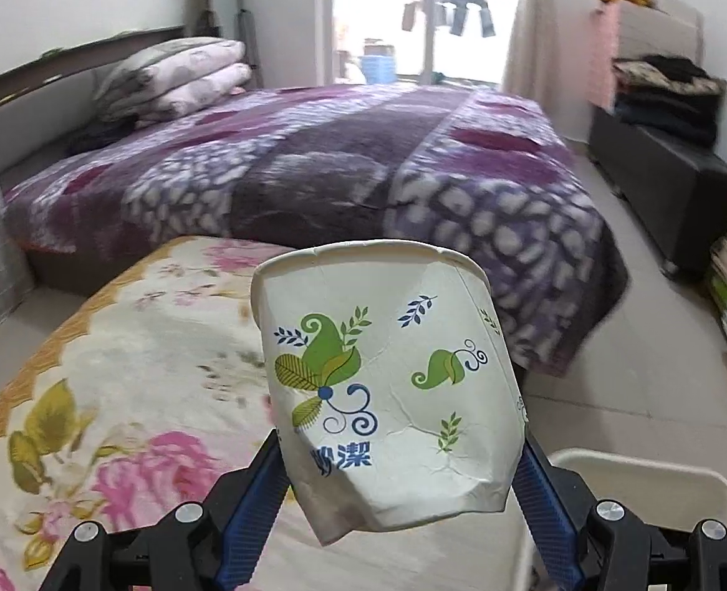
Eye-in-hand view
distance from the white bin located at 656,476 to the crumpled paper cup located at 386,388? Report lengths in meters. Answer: 0.316
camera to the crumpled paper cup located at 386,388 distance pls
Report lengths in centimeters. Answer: 8.8
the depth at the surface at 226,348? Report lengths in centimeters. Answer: 37.8
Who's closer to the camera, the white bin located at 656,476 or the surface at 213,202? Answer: white bin located at 656,476
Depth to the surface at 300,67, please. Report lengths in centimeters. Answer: 235.8
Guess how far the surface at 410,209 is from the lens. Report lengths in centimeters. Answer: 49.5
